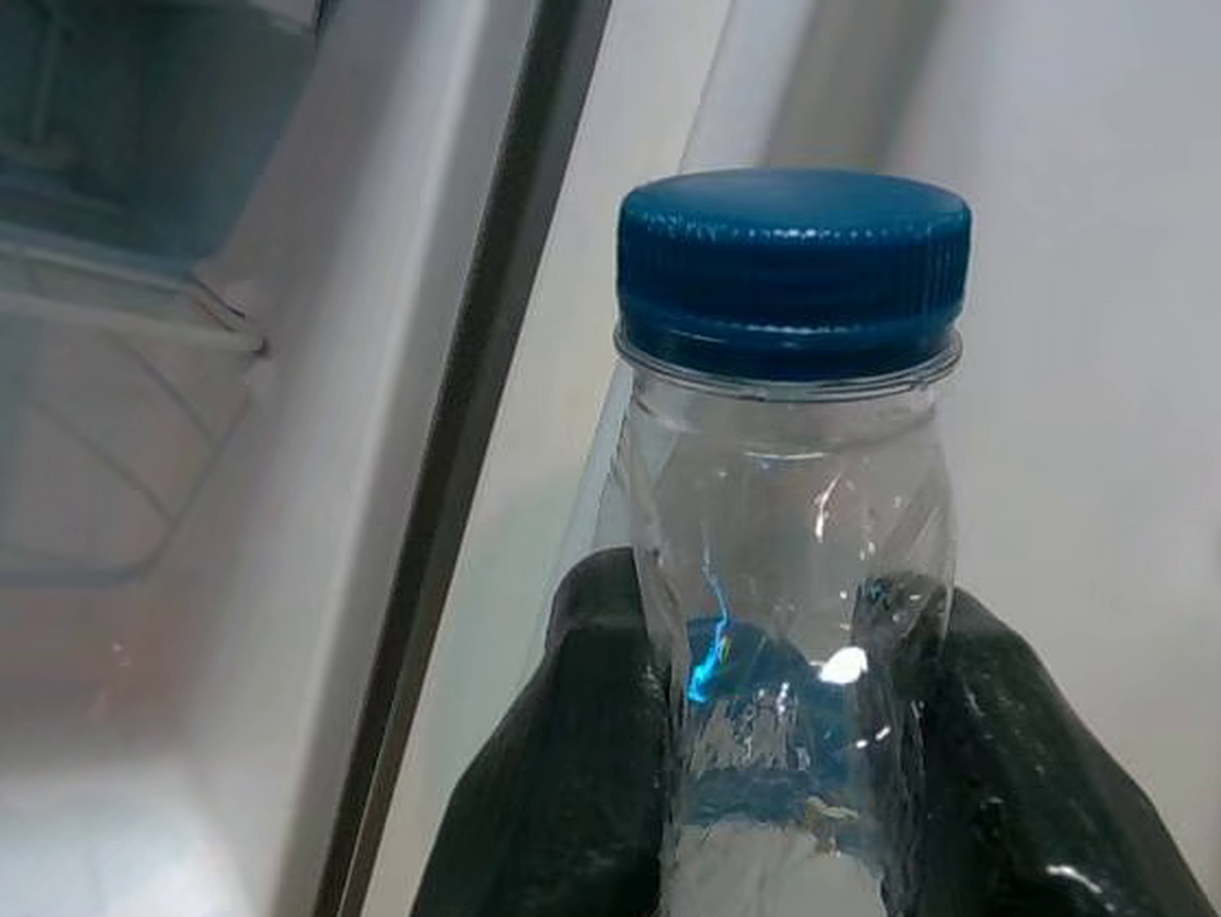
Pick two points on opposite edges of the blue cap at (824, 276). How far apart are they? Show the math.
Real size ≈ 2.8 cm
Edge pixels: (615, 276), (966, 276)
Apparent size = 966 - 615 = 351 px
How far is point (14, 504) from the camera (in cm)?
34.6
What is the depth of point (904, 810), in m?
0.08
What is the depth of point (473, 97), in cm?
22.1
